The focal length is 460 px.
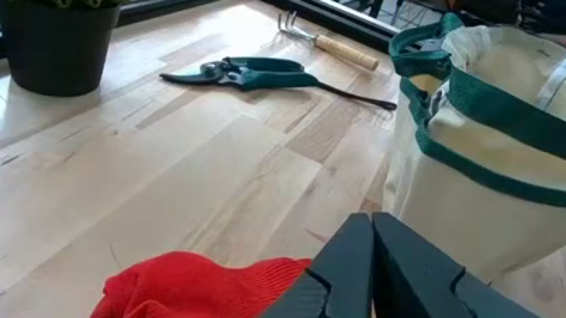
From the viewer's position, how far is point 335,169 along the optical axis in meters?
0.408

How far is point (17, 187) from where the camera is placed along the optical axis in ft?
0.976

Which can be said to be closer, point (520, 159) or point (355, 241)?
point (355, 241)

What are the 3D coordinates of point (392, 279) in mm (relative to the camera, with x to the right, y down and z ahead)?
(19, 21, 79)

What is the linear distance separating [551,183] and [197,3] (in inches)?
22.21

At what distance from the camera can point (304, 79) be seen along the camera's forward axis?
52.6cm

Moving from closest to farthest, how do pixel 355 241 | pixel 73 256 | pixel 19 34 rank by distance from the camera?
pixel 355 241
pixel 73 256
pixel 19 34

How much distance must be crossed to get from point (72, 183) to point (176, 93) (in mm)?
158

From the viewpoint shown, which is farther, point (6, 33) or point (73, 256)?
point (6, 33)

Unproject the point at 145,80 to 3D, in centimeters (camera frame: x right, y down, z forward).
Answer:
(-13.0, -7.5, 44.9)

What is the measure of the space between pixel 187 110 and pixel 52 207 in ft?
0.533

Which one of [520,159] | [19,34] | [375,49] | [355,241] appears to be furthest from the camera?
[375,49]

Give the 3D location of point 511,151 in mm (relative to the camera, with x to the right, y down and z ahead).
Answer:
(117, -4, 223)

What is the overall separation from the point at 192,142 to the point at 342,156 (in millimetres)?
139

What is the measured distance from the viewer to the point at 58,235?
0.905 feet

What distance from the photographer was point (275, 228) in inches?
12.83

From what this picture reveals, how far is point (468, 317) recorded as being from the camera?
0.190 ft

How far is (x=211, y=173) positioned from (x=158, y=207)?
5.6cm

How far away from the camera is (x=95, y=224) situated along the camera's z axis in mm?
289

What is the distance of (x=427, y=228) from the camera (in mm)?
253

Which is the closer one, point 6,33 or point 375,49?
point 6,33

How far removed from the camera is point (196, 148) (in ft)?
1.252

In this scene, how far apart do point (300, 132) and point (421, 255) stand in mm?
368
